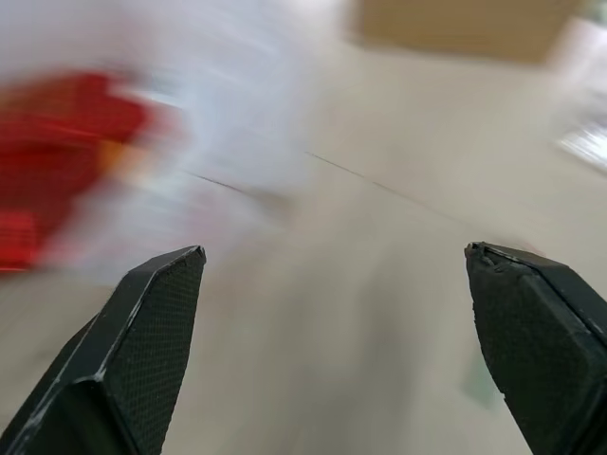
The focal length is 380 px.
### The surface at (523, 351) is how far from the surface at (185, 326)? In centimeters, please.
6.9

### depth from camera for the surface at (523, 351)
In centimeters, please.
7.0

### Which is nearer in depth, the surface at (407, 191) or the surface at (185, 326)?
surface at (185, 326)

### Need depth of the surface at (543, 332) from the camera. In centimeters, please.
6.4

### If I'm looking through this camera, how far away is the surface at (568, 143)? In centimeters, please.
27.0

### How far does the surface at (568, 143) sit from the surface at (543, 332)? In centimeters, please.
27.0

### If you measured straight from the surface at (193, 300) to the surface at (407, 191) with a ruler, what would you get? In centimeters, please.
16.6

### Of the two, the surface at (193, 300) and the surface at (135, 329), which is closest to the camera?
surface at (135, 329)

